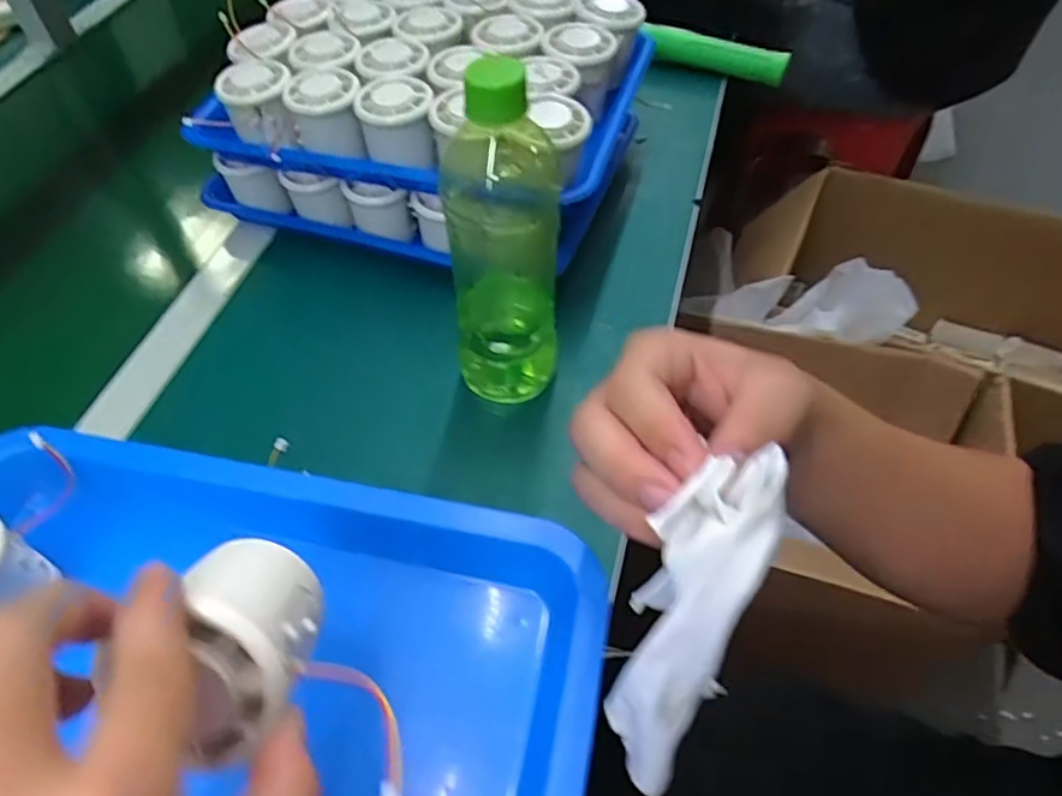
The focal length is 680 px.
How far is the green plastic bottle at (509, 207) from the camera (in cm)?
39.8
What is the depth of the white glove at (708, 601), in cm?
22.9
